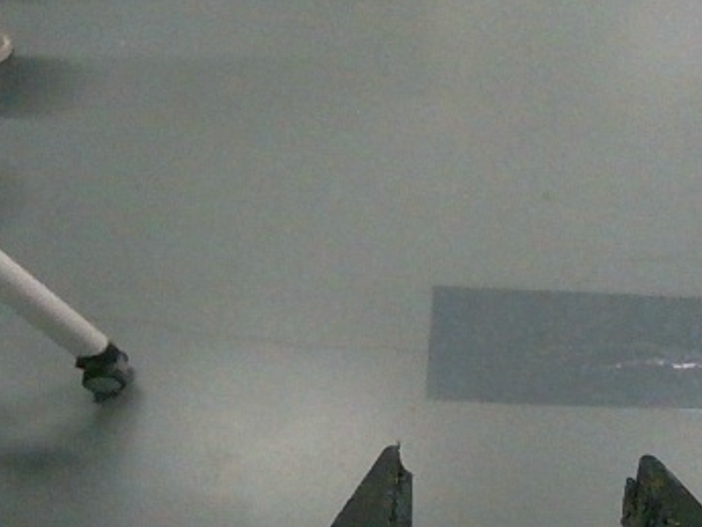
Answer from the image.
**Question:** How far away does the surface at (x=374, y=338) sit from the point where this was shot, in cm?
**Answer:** 120.8 cm

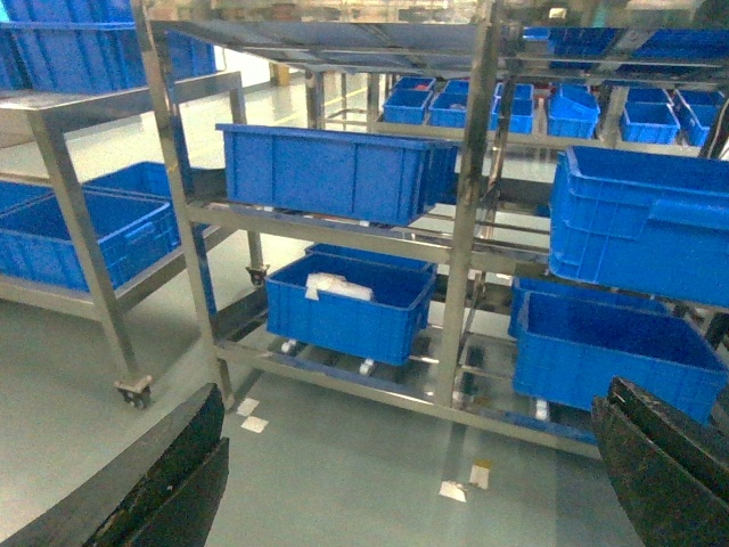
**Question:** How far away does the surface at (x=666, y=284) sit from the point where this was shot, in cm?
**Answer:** 66.6 cm

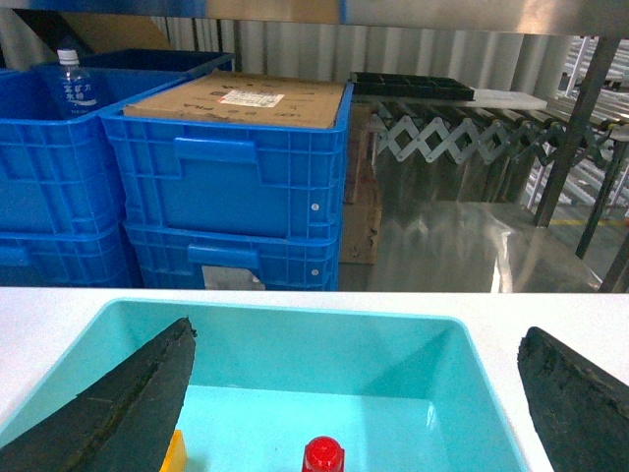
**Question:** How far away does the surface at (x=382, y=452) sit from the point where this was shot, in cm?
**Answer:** 33.4 cm

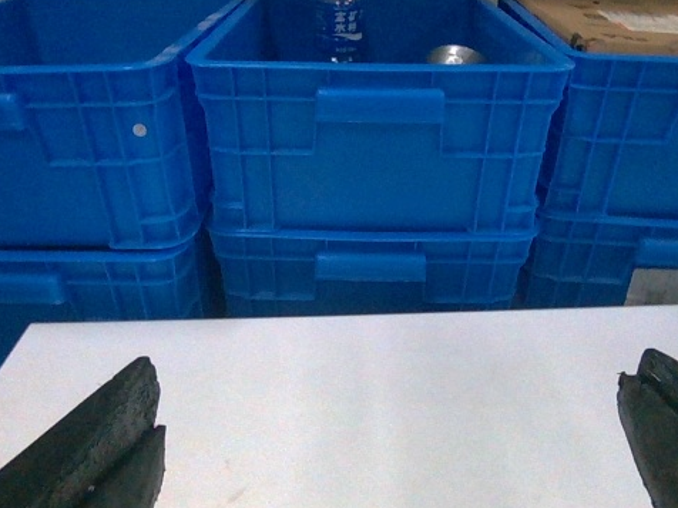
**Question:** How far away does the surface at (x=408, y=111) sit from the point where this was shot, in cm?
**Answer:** 45.1 cm

